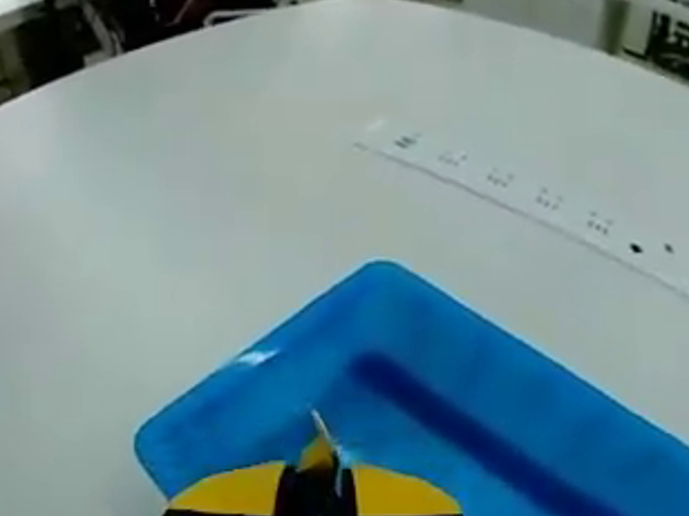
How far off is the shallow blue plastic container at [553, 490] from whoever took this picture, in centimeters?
16.1 cm
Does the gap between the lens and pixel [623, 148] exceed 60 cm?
no
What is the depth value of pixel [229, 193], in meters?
0.320 m
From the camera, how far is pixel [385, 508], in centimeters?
8.5 cm
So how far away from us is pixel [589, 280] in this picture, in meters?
0.263 m
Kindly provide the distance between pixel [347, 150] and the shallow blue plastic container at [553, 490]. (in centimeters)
28.5 cm
